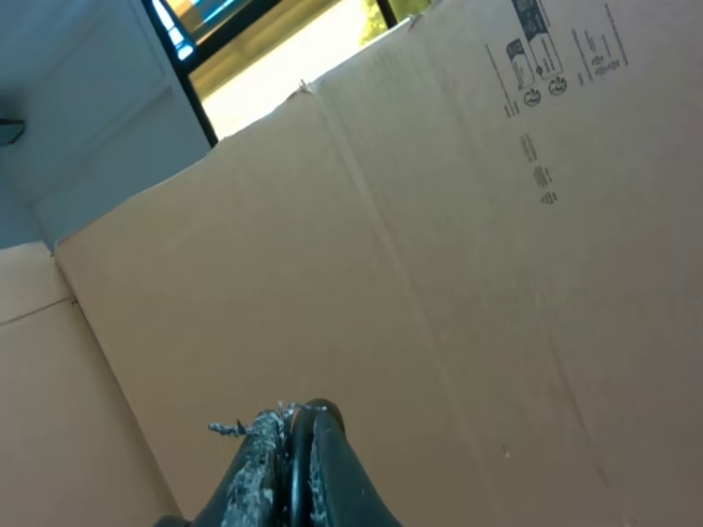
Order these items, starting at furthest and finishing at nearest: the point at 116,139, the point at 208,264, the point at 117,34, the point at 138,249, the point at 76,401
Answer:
the point at 116,139 > the point at 117,34 > the point at 76,401 > the point at 138,249 > the point at 208,264

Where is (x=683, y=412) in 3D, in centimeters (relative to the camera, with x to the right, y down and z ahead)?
(34.5, 15.5, 52.7)

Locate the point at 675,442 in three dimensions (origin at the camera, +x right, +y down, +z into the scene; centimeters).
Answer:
(34.5, 19.2, 53.9)

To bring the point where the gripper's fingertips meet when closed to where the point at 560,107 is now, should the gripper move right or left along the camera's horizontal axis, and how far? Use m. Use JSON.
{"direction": "right", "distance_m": 0.215}

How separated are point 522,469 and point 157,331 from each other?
0.633 meters

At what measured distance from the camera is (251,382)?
30.66 inches

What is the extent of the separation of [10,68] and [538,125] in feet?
13.112

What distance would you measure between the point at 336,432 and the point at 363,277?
553 millimetres

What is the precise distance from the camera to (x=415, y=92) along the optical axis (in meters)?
0.542

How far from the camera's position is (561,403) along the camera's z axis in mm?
577

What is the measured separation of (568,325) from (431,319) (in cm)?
15.4

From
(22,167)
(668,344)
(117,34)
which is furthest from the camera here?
(22,167)

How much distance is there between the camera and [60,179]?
144.90 inches

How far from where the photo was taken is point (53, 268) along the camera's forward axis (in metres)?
1.013

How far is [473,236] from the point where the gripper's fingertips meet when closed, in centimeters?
49.4

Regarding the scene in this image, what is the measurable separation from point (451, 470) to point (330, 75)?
54.6 centimetres

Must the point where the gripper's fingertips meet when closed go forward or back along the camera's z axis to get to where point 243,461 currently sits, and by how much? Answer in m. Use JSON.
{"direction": "back", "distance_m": 0.025}

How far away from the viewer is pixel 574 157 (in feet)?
1.629

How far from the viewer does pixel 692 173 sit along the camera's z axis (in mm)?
461

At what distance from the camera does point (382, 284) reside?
627 mm

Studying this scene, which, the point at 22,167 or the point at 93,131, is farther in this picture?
the point at 22,167

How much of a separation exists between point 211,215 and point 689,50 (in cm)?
59.2

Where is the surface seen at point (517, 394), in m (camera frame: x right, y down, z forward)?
(0.200, 0.159, 0.596)

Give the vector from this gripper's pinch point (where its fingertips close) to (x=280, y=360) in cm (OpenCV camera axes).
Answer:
(-10.3, 11.8, 64.4)

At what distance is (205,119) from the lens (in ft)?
10.277

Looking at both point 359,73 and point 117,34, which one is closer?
point 359,73
